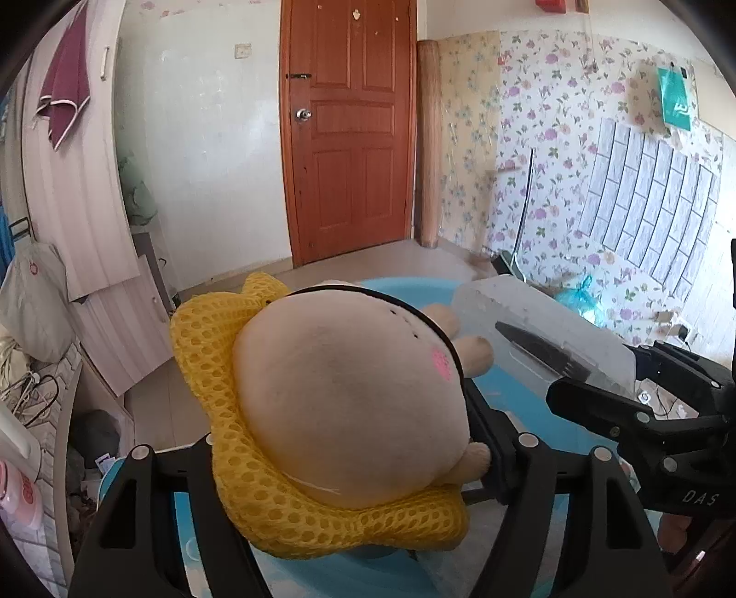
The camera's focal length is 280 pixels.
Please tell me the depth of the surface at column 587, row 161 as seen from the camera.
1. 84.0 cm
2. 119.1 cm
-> 1
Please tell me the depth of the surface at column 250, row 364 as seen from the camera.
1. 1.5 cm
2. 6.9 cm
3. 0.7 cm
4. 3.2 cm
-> 2
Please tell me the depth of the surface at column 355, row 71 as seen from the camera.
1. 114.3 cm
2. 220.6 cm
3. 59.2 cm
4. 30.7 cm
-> 1
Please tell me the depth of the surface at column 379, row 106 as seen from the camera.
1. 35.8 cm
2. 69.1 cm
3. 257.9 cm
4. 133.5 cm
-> 4
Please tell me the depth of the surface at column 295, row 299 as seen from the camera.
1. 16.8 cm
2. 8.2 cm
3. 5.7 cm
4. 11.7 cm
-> 2
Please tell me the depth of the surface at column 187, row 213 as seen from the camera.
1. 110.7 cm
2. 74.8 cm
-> 1
